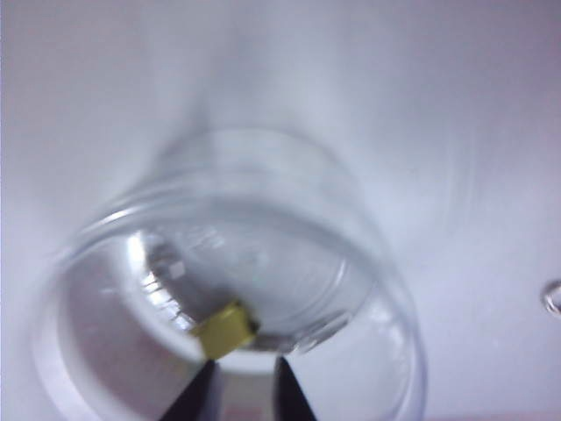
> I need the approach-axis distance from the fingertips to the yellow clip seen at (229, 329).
It's 53 mm.
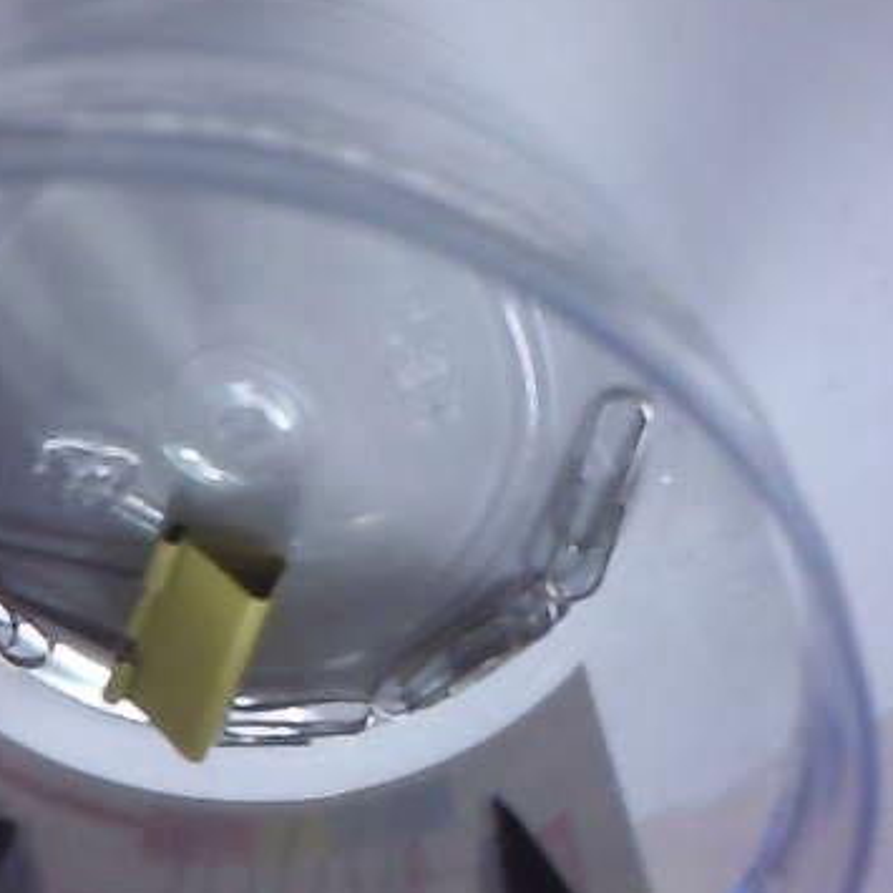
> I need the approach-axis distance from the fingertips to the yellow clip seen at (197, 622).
It's 43 mm.
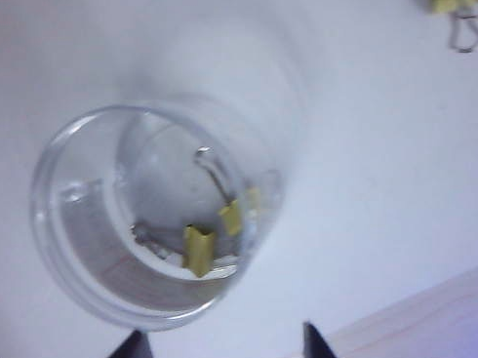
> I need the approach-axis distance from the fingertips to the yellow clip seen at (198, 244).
It's 123 mm.
